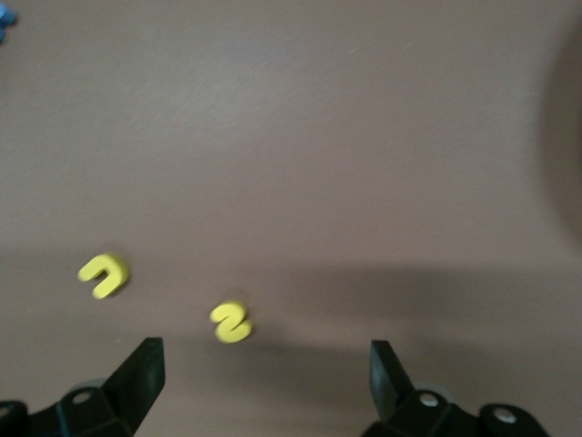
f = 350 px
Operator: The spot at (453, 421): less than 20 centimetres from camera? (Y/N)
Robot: Y
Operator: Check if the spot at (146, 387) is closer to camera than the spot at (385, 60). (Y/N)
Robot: Y
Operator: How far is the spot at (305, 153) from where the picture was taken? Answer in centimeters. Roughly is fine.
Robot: About 21 centimetres.
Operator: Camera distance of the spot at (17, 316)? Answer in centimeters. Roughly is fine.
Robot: Depth: 23 centimetres.
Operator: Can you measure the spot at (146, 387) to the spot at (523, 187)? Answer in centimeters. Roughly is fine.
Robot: Best guess: 22 centimetres.
